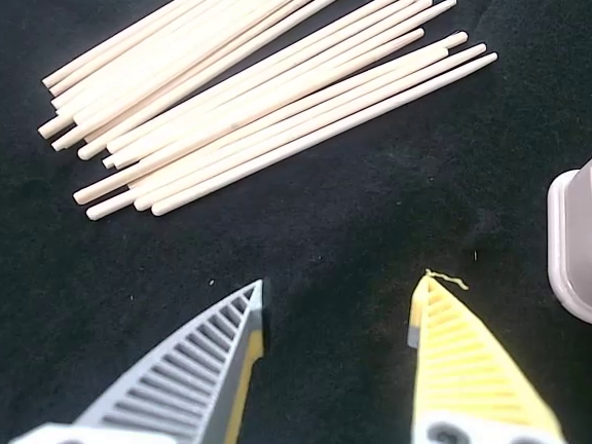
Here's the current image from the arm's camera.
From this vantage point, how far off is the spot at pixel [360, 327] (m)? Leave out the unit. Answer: 0.188
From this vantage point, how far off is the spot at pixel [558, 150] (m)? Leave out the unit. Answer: 0.225
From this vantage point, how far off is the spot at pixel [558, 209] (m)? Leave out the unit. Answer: 0.208
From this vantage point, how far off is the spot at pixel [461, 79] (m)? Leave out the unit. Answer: 0.236
